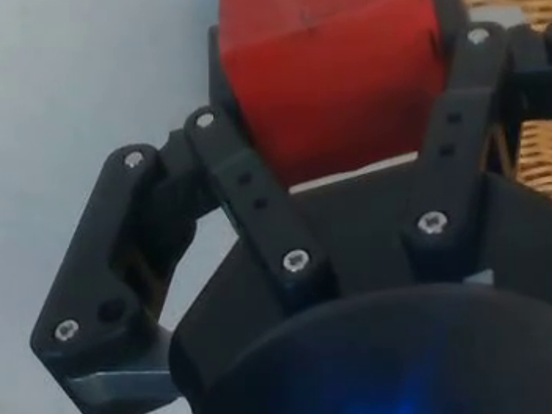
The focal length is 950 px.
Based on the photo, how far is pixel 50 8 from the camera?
1.336 ft

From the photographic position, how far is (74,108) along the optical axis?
17.49 inches

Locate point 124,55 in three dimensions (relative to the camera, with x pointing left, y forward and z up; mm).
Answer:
(68, 422, 68)

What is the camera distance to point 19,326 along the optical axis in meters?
0.56

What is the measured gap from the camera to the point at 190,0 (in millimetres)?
402

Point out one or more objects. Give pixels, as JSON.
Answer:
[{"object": "cube", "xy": [330, 54]}]

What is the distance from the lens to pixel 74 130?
454mm

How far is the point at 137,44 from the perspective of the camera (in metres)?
0.42

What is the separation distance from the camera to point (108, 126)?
450mm

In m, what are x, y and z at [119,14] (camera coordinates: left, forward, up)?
(0.068, 0.408, 0.084)

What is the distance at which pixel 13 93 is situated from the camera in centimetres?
44.0
